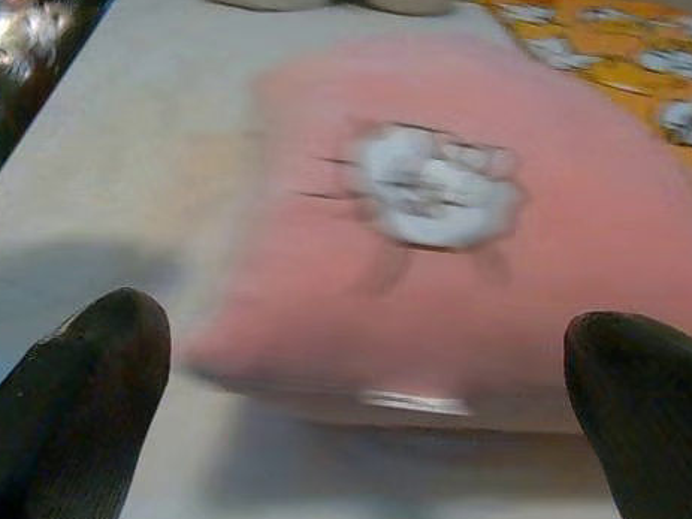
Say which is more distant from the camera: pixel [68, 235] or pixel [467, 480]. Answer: pixel [68, 235]
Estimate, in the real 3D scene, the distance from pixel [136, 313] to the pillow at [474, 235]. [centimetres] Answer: 18.9
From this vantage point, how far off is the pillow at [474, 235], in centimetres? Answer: 25.8
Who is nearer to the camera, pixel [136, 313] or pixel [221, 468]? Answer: pixel [136, 313]
